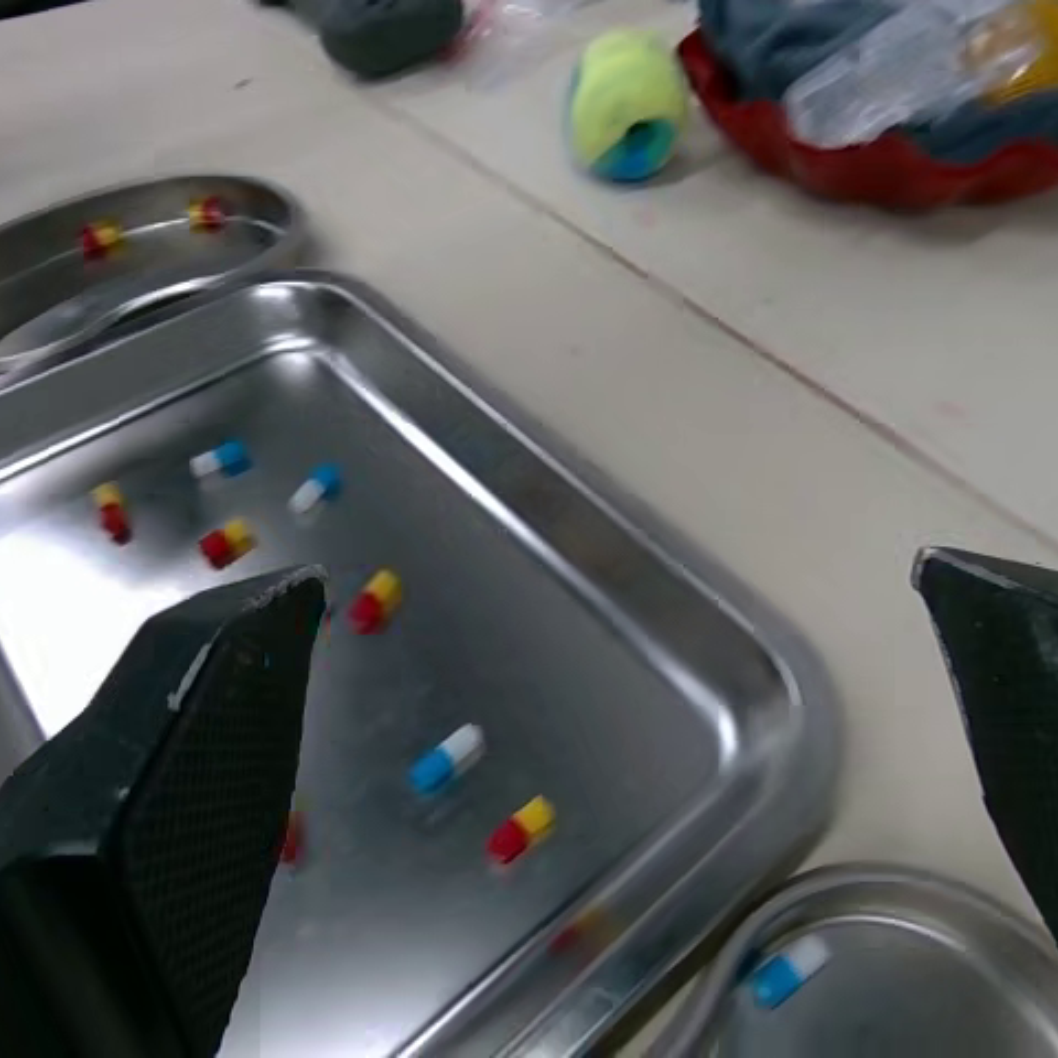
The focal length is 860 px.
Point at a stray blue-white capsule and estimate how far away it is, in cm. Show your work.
Position in the image: (457, 754)
Edges: (414, 785), (481, 735)
Apparent size = √((481 − 414)² + (785 − 735)²) = 84 px
Real size ≈ 2.3 cm
Depth = focal length × real size ÷ apparent size = 860 × 2.3 ÷ 84 = 23.5 cm
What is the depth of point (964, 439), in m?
0.321
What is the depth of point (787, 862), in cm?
20.2
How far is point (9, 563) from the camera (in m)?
0.294
